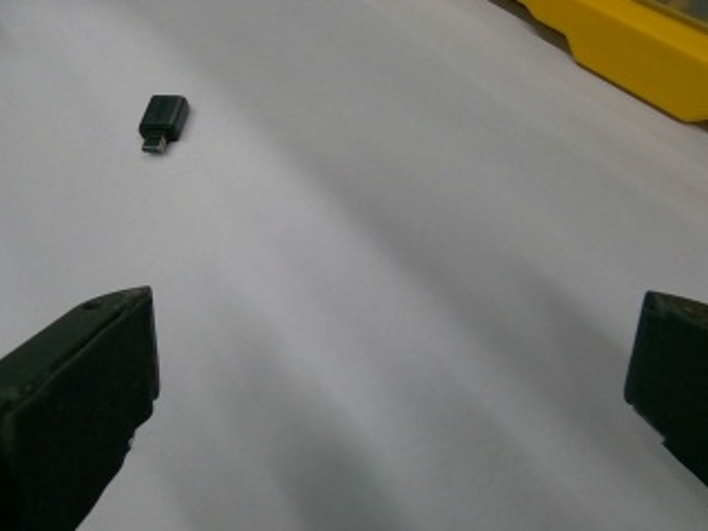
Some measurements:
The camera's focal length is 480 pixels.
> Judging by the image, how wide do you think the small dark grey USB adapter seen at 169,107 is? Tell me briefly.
15 mm
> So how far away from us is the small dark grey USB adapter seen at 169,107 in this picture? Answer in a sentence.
The depth is 187 mm.
